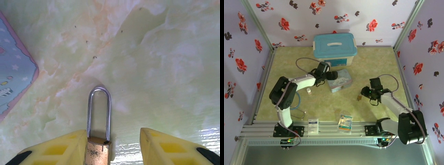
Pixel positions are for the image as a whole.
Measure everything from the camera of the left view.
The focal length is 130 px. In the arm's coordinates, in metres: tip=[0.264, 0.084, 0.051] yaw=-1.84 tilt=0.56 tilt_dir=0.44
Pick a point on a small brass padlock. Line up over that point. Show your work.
Small brass padlock: pixel (98, 150)
Where the gripper would land: (128, 119)
Gap right in the picture ≈ -0.027 m
Gap up in the picture ≈ -0.029 m
Picture right, in the arm's axes = (cos(yaw), sin(yaw)) = (cos(-1.84), sin(-1.84)) = (-0.266, -0.964)
Picture up, in the arm's axes = (-sin(yaw), cos(yaw)) = (0.964, -0.266)
Move = gap right · picture right + gap up · picture up = -0.027 · (-0.266, -0.964) + (-0.029) · (0.964, -0.266) = (-0.021, 0.034) m
Target = tip + move = (0.264, 0.084) + (-0.021, 0.034) = (0.243, 0.118) m
Length of the move = √((-0.021)² + 0.034²) = 0.040 m
Lined up before the move (within 0.02 m)? 0.040 ≥ 0.02, so no
